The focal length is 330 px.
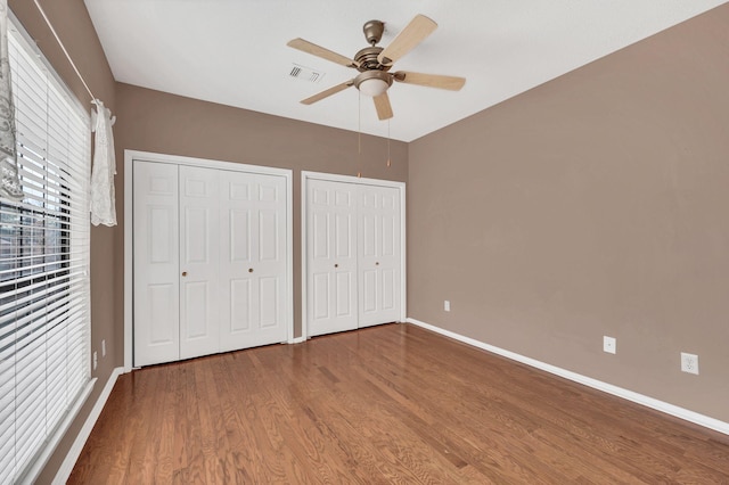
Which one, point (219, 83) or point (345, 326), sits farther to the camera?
point (345, 326)

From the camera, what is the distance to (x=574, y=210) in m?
2.84

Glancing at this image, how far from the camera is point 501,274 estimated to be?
3.46 m

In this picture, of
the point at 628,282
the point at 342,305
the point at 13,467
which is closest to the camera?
the point at 13,467

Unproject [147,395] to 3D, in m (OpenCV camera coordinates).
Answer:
(-1.67, 1.18, 2.54)

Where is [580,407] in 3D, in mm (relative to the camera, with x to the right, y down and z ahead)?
(1554, 1185, 2377)

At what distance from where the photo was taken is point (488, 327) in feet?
11.7

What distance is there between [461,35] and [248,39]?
5.00 ft

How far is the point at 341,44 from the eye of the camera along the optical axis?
245 cm

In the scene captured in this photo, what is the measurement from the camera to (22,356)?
127 centimetres

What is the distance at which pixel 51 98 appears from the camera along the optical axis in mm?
1604

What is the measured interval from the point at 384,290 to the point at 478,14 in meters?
3.29

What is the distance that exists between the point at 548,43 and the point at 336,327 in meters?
3.52

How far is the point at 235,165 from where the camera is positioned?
3477mm

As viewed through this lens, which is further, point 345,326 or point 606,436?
point 345,326

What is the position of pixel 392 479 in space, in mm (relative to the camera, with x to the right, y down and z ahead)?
(141, 1196, 1662)

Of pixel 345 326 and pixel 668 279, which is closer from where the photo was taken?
pixel 668 279

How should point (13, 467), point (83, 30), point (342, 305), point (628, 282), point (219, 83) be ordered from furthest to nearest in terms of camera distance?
point (342, 305) → point (219, 83) → point (628, 282) → point (83, 30) → point (13, 467)

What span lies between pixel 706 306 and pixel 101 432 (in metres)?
3.95

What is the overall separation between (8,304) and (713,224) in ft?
12.0

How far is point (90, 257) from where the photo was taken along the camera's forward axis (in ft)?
7.17

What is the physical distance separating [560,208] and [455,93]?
147cm

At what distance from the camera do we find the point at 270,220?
12.1 feet
